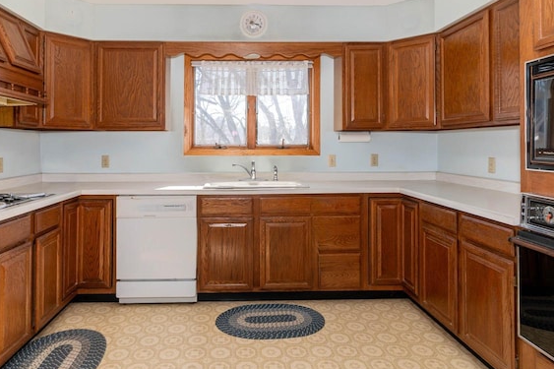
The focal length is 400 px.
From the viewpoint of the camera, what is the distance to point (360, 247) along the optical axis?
3.10 metres

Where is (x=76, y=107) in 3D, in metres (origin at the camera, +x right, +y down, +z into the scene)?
(-1.57, -0.60, 3.13)

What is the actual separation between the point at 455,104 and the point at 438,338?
1.60 m

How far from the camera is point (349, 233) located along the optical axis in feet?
10.1

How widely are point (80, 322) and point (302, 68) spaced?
2670mm

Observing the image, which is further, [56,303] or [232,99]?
[232,99]

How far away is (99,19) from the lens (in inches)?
126

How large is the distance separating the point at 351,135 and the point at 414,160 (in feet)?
2.18

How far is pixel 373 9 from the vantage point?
3.29 meters

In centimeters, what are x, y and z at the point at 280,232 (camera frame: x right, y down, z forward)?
(3, 37, 306)

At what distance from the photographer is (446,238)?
242 cm

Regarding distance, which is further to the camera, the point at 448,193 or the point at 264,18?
the point at 264,18

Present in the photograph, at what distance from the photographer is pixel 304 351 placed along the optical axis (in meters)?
2.33

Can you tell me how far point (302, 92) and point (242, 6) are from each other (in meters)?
0.88

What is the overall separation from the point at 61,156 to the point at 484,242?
335 centimetres

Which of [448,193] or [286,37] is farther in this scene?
[286,37]

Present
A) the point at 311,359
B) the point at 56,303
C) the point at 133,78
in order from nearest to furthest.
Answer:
the point at 311,359, the point at 56,303, the point at 133,78

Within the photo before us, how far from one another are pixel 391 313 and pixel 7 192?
111 inches

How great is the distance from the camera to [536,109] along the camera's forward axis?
1.69 metres

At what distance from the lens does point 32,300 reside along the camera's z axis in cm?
235

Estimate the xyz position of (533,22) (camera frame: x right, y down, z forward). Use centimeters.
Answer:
(109, -69, 168)

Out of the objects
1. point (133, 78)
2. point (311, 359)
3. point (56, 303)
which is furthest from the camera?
point (133, 78)

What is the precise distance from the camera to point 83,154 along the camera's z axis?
11.6ft
